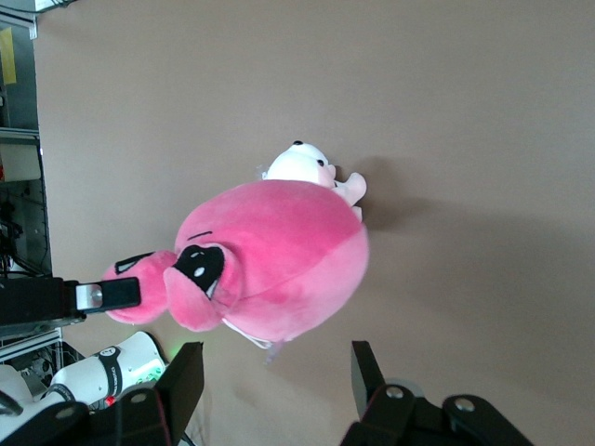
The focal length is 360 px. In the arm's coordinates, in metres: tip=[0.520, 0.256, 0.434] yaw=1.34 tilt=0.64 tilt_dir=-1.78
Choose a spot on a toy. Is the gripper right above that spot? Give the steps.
Toy: at (302, 163)
Going straight down, the gripper lands at: (470, 231)
Gap right in the picture ~ -0.190 m
Gap up in the picture ~ 0.100 m
Picture right, in the arm's axes = (cos(yaw), sin(yaw)) = (cos(1.34), sin(1.34)) = (0.229, 0.973)
Picture up, in the arm's axes = (-sin(yaw), cos(yaw)) = (-0.973, 0.229)
Move = gap right * picture right + gap up * picture up = -0.190 * (0.229, 0.973) + 0.100 * (-0.973, 0.229) = (-0.141, -0.162) m
New position = tip + move = (0.520, 0.256) + (-0.141, -0.162) = (0.379, 0.094) m
Length of the move = sqrt((-0.141)**2 + (-0.162)**2) = 0.215 m
Lined up (within 0.02 m)? 0.215 >= 0.02, so no
